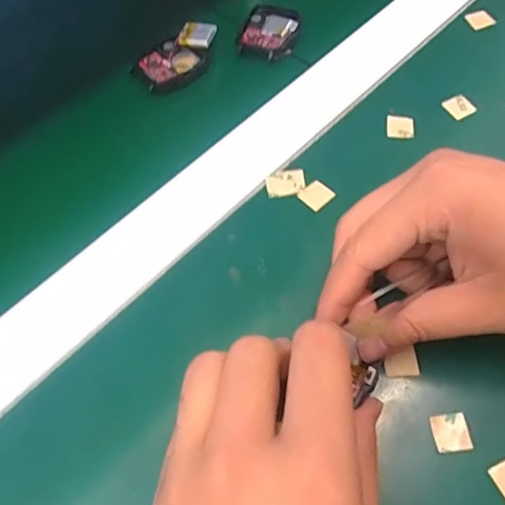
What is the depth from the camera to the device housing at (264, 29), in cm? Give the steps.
Opposite edges: (242, 27), (296, 40)
Real span across the view: about 3.8 cm
Apparent span = sqrt((296 - 242)^2 + (40 - 27)^2) = 56 px
Focal length: about 520 px
Distance = focal length * real span / apparent span = 520 * 3.8 / 56 = 35.3 cm
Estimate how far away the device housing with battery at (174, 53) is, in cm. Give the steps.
Opposite edges: (145, 83), (218, 28)
Real span across the view: about 6.0 cm
Apparent span = sqrt((218 - 145)^2 + (83 - 28)^2) = 91 px
Distance = focal length * real span / apparent span = 520 * 6.0 / 91 = 34.3 cm
